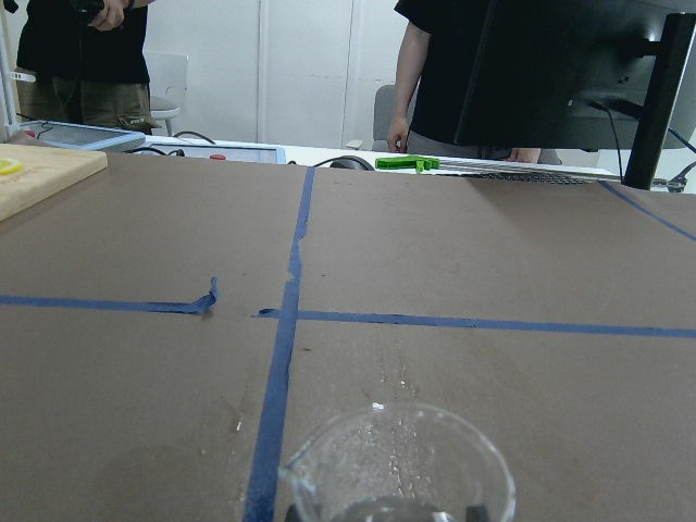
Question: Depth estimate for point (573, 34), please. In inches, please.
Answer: around 27.4 inches

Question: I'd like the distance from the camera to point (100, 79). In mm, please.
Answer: around 1557 millimetres

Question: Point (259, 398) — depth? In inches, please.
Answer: around 9.1 inches

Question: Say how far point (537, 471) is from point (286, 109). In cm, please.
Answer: around 244.3 centimetres

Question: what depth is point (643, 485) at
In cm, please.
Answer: around 20.2 centimetres

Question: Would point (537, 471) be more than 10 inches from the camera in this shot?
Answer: no

